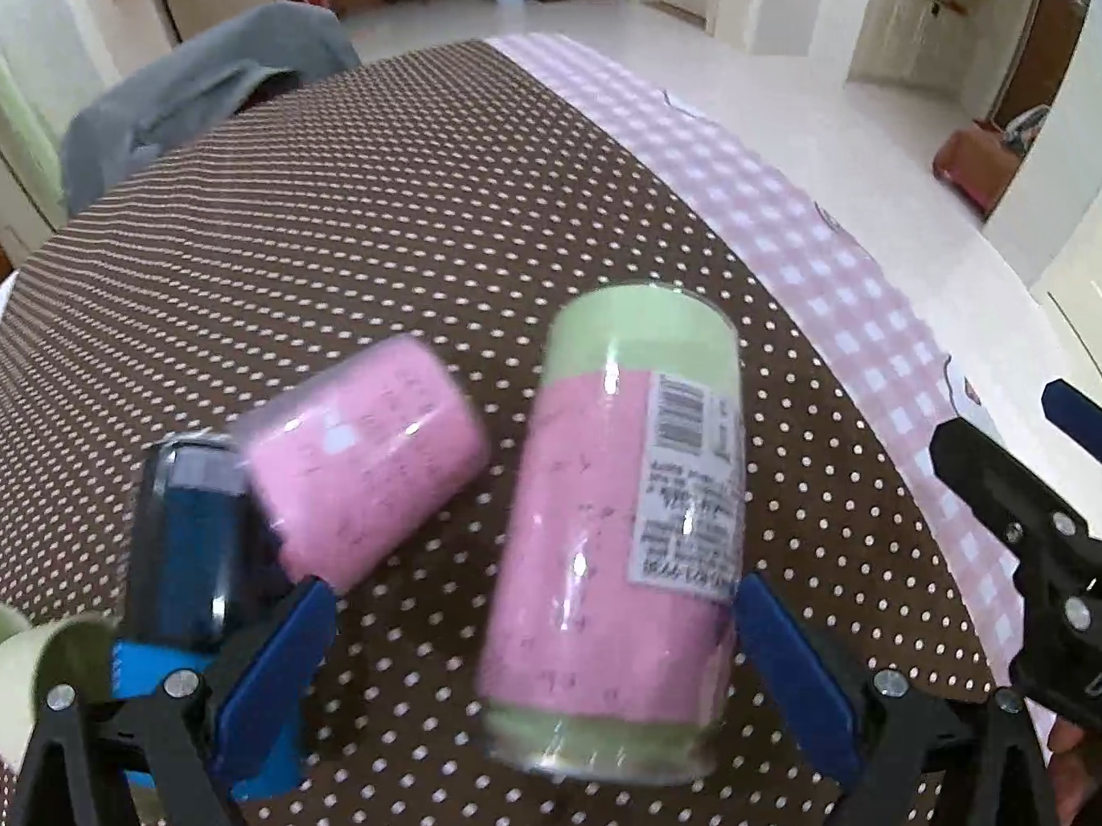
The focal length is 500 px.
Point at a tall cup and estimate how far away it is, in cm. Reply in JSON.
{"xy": [613, 536], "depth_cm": 9.8}
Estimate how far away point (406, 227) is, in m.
0.232
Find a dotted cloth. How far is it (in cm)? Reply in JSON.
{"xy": [384, 222], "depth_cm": 23.5}
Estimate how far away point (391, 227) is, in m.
0.233
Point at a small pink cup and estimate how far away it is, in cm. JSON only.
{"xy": [365, 464], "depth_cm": 12.4}
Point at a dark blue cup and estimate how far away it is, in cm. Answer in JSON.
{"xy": [194, 545], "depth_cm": 10.7}
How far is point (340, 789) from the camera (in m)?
0.125
